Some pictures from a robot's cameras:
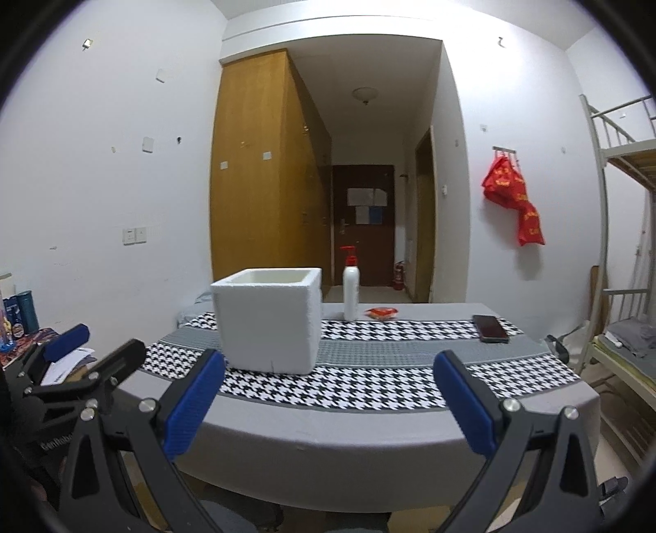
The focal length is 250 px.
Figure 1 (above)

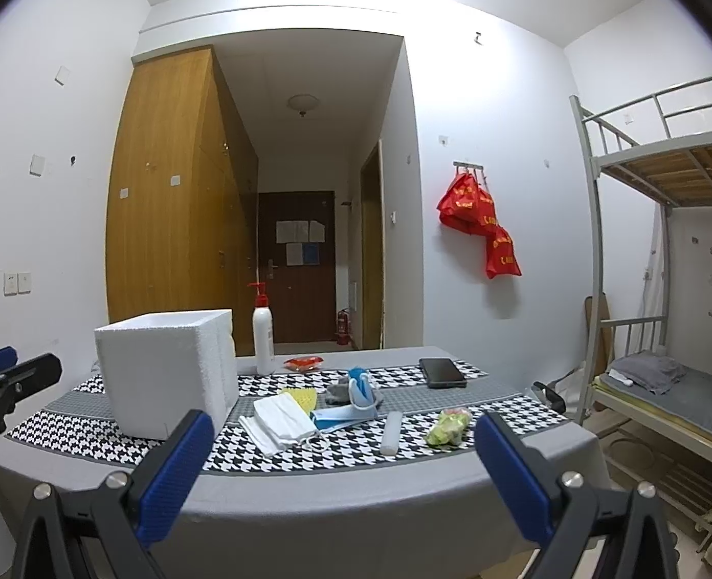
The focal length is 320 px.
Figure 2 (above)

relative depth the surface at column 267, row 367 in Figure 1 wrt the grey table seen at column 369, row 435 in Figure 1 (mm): 144
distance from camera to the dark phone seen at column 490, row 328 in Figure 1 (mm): 534
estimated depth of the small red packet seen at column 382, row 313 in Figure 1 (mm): 667
